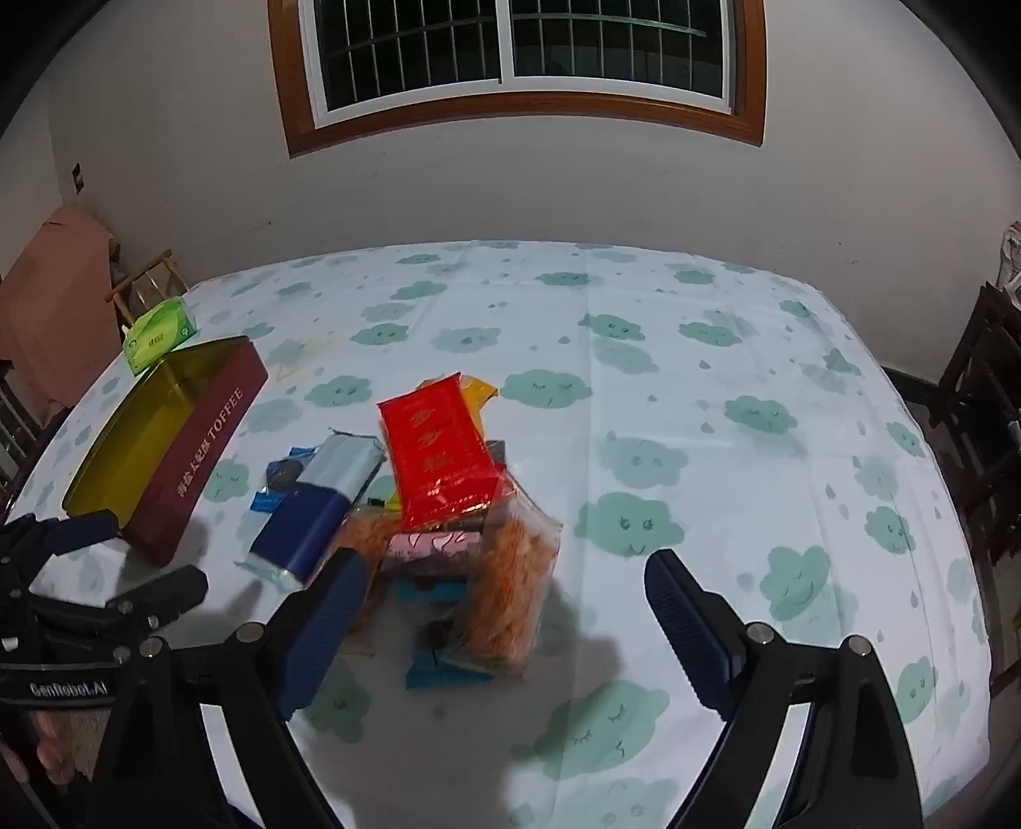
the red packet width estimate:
5 centimetres
